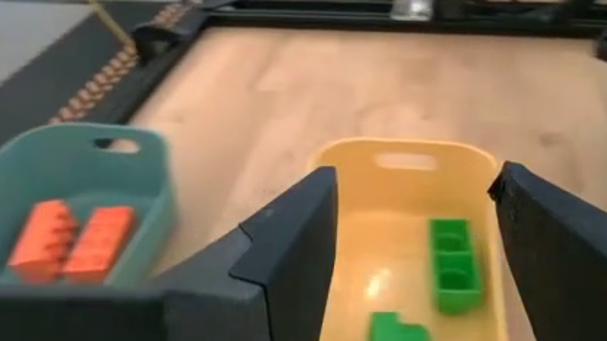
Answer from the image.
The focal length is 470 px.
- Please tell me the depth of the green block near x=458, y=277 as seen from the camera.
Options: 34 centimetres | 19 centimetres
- 34 centimetres
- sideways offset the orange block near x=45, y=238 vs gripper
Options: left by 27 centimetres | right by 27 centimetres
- left by 27 centimetres
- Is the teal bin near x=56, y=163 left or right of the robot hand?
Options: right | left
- left
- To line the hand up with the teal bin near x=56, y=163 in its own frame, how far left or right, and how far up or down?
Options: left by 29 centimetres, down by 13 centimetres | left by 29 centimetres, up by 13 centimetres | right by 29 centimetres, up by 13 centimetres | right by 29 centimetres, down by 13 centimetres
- left by 29 centimetres, down by 13 centimetres
